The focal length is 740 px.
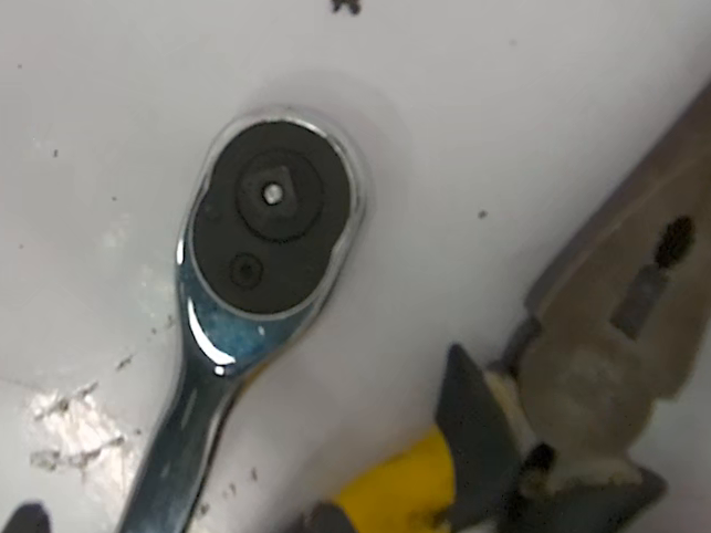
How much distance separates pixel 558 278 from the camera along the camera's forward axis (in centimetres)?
12.2

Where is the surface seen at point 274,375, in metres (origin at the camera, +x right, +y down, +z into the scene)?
(-0.015, 0.017, 0.136)

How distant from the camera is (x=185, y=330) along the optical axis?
126 millimetres

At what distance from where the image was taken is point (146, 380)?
0.136 meters

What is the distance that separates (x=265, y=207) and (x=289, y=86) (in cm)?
2.6

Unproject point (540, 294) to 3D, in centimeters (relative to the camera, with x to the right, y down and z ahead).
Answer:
(2.6, 0.3, 12.4)

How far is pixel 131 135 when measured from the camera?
0.422 ft

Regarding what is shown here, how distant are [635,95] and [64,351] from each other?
0.106 metres

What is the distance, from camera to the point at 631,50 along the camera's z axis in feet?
0.420

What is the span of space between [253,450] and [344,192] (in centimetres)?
5.0

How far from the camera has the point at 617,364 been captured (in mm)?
124

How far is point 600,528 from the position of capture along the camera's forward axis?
0.127m

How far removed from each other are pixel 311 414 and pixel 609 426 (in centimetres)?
4.5

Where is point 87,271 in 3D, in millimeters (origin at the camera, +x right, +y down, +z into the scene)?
(-50, 1, 133)

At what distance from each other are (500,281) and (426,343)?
1.5 centimetres

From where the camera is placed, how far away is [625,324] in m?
0.123

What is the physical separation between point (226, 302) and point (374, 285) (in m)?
0.028

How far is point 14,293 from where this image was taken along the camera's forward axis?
133 mm
